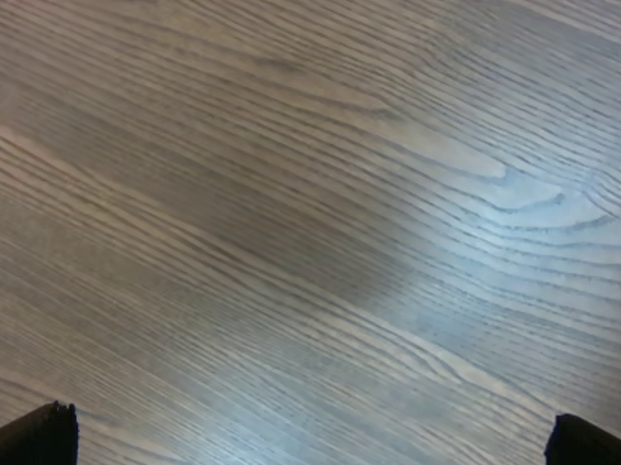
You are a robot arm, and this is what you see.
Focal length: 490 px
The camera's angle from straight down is 8°.
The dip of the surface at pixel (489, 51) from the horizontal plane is 0°.
